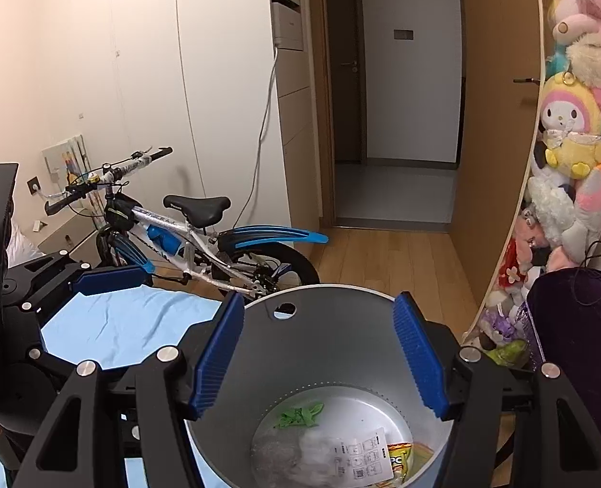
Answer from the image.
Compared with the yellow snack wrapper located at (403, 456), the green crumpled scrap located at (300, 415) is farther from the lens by 9 cm.
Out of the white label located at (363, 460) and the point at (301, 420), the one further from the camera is the point at (301, 420).
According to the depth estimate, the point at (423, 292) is 132 cm from the camera.
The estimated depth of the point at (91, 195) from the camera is 142 cm.
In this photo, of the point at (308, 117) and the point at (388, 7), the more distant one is the point at (388, 7).
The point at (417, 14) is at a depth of 184 cm.
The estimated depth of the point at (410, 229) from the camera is 179 cm.
